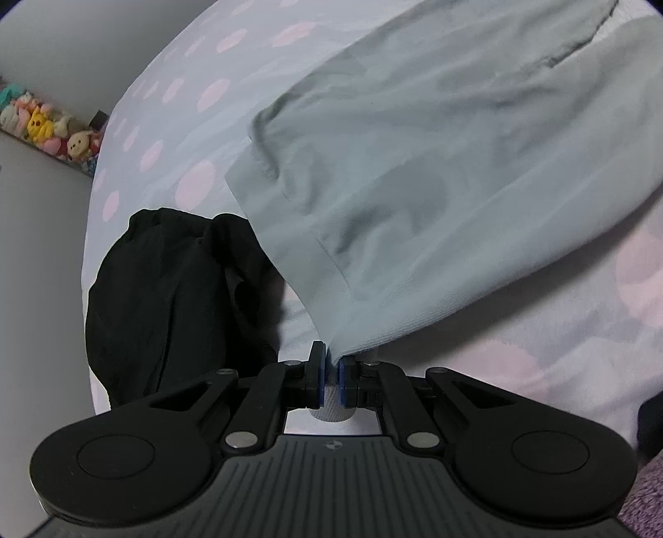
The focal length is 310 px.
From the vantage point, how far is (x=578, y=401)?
13.0 cm

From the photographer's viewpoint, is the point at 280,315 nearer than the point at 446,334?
No

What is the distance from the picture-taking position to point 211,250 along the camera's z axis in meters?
0.227

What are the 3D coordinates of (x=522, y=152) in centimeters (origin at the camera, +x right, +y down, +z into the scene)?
(12.1, -7.8, 15.9)

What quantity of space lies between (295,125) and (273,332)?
17.8 centimetres

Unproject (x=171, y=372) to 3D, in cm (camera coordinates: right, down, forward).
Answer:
(-13.4, 8.1, 22.3)

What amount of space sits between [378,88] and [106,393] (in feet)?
1.733

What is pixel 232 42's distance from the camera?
1.425ft

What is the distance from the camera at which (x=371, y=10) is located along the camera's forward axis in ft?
0.984

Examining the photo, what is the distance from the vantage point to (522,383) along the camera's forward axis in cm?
15.4

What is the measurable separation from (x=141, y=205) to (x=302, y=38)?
1.115ft

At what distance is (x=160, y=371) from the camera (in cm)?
23.2

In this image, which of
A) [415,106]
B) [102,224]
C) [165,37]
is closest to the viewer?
[415,106]

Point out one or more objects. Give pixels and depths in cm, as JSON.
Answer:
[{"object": "black garment", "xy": [174, 298], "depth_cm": 23.3}]

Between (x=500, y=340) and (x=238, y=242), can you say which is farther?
(x=238, y=242)

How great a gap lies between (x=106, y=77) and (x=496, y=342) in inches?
80.52

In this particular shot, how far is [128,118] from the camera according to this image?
598mm

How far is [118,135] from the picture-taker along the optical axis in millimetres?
602
